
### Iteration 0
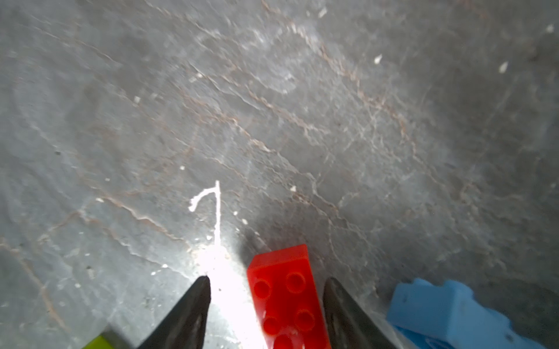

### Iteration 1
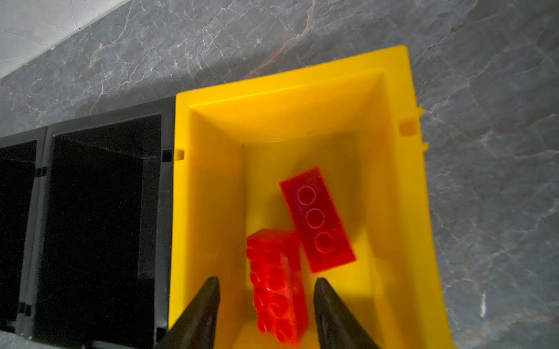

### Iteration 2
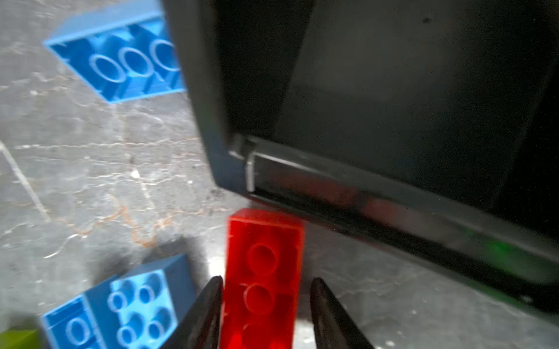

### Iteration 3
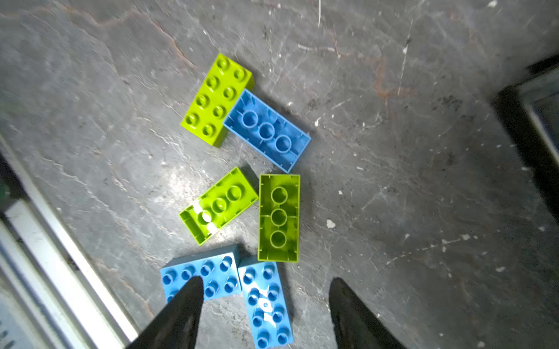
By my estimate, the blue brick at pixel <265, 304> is 16 cm from the camera.
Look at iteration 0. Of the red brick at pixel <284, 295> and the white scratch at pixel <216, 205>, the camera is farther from the white scratch.
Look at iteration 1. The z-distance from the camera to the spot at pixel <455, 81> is 14 cm.
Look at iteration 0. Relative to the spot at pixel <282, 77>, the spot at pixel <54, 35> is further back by 3 cm.
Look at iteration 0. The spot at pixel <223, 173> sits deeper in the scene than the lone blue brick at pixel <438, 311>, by 4 cm.
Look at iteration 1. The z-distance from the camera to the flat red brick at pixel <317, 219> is 14 cm.
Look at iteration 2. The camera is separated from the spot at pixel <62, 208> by 13 cm.
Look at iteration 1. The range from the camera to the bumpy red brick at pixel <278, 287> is 11 cm.
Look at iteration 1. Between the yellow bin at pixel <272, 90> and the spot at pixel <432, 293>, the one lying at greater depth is the yellow bin at pixel <272, 90>.
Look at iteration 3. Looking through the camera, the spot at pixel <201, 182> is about 18 cm away.
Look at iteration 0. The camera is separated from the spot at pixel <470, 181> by 10 cm.
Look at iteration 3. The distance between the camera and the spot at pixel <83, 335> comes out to 19 cm.
